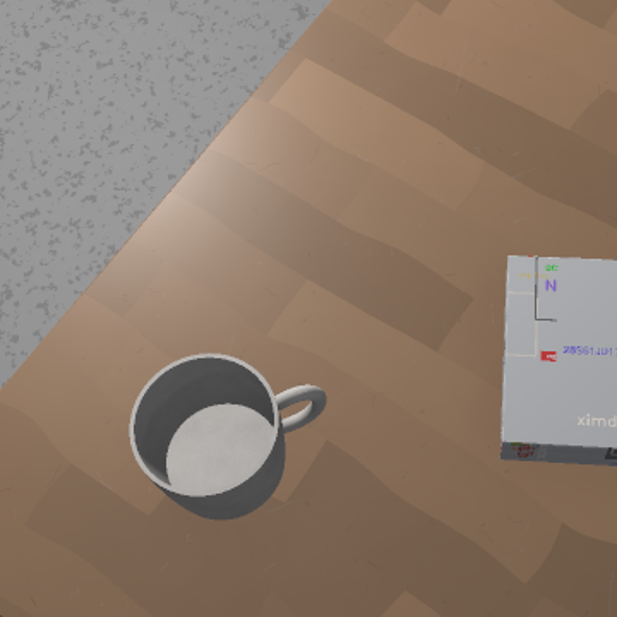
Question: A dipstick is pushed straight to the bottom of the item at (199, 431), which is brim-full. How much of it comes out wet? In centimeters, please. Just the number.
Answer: 7

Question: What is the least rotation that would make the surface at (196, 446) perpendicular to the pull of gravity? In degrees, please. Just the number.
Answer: 0

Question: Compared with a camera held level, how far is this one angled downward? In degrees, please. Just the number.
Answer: 64

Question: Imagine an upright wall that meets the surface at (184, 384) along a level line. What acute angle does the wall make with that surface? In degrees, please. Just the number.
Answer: 3

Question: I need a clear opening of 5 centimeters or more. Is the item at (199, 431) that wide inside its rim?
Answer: Yes.

